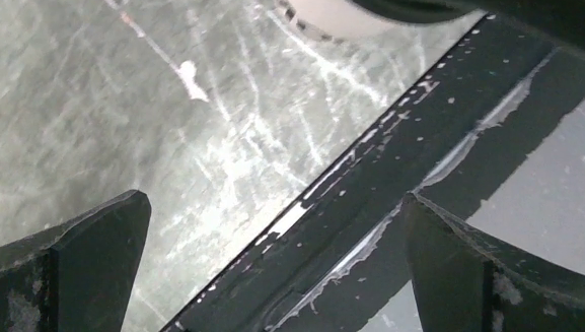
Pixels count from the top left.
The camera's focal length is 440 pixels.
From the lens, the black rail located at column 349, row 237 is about 361 millimeters away.
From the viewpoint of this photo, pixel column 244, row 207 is 346 millimeters away.
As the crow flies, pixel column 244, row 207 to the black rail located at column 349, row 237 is 89 millimeters.
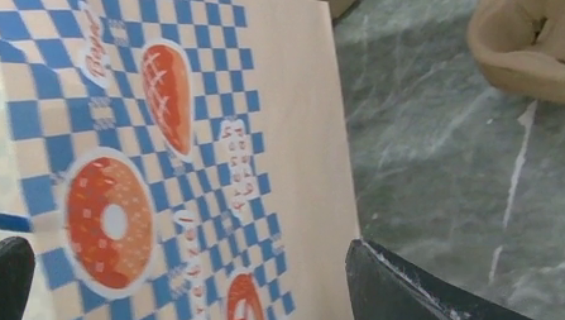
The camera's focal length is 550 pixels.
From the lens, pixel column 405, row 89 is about 509 millimeters away.
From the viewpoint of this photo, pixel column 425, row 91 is 495 millimeters away.
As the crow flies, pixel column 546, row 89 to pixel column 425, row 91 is 130 millimeters.
